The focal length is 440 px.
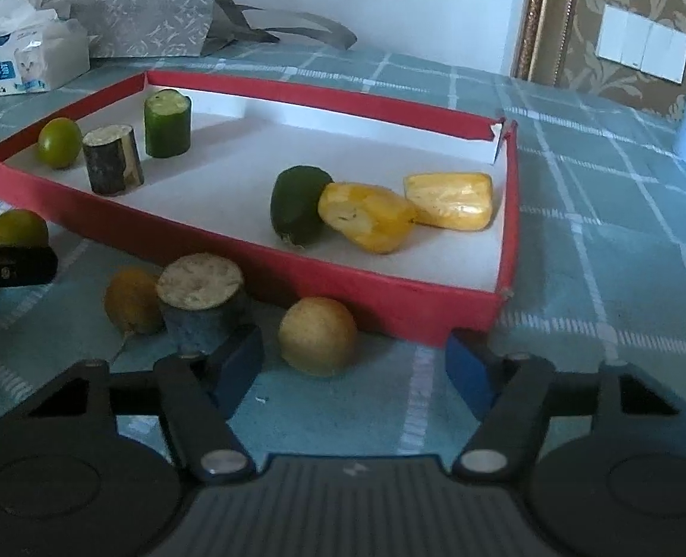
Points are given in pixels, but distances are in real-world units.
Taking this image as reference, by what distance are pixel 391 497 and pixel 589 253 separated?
23.6 cm

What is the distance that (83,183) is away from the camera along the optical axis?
9.90 inches

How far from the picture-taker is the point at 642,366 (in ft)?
0.56

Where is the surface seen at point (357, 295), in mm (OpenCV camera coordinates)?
(5, 6, 167)

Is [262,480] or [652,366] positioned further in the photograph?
[652,366]

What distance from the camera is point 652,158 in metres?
0.37

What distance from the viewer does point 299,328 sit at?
0.15 metres

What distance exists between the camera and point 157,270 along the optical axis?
201 mm

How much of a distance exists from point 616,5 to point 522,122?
1.232ft

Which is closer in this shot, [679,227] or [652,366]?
[652,366]

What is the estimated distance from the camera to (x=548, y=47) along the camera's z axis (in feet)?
1.86

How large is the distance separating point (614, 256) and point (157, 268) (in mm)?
259

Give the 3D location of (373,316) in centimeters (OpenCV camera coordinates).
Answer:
(1.2, 1.5, 17.2)

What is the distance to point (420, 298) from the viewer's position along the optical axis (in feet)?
0.52

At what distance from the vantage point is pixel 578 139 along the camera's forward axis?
0.39 metres

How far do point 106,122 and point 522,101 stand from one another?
0.44 metres

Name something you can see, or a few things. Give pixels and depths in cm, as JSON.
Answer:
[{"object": "yellow fruit", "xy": [317, 336], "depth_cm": 15.2}]

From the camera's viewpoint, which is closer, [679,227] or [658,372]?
[658,372]
